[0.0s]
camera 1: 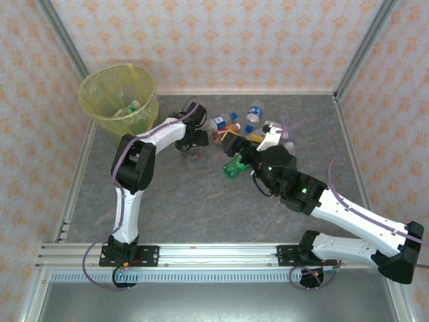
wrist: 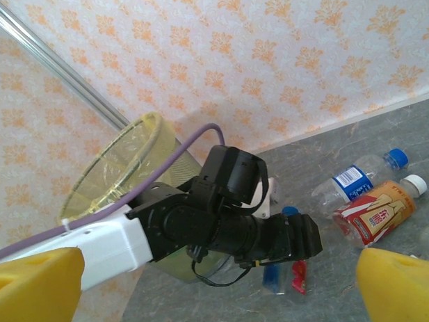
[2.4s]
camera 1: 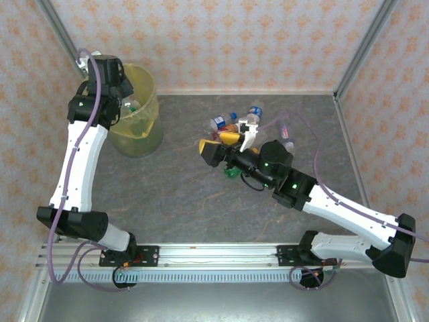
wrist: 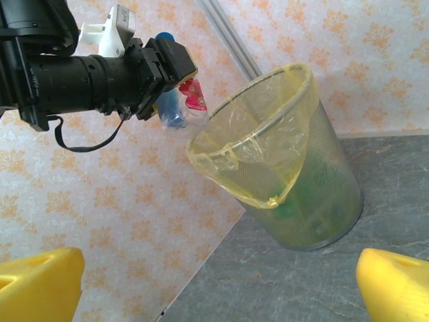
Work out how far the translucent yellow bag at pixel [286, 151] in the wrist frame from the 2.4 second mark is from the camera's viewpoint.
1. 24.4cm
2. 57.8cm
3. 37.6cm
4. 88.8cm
3
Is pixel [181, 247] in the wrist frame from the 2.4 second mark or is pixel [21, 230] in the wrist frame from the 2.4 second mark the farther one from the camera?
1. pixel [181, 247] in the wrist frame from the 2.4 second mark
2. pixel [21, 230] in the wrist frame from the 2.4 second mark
1
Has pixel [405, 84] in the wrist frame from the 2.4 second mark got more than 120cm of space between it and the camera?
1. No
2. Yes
1
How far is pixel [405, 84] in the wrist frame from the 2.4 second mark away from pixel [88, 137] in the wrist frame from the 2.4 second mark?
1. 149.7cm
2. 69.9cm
2
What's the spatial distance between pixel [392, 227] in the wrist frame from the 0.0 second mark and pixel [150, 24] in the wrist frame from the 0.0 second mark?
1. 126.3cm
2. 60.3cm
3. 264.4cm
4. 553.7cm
2
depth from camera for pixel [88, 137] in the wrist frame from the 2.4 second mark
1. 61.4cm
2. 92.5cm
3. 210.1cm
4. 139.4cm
1
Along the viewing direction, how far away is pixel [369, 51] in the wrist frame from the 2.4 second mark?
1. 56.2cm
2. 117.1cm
1
